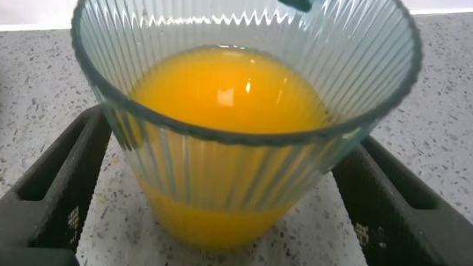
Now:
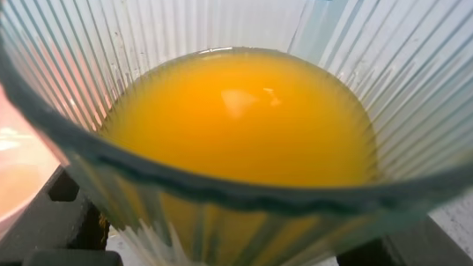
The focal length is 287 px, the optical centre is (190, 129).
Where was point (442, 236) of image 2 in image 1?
on the gripper
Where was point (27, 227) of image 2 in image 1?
on the gripper
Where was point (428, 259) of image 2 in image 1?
on the gripper
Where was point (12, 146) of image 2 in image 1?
out of view
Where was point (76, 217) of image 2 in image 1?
on the gripper
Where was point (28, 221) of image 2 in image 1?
on the gripper
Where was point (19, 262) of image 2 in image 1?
on the gripper
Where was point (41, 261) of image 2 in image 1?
on the gripper
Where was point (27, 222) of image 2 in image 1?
on the gripper
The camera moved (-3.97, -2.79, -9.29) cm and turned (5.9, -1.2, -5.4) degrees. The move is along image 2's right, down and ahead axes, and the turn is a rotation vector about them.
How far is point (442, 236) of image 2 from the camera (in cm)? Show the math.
Match in image 1: it moves with the camera, so can't triangulate
Depth ≈ 6.8 cm
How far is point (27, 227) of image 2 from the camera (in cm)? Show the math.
Match in image 1: it moves with the camera, so can't triangulate
Depth ≈ 6.8 cm
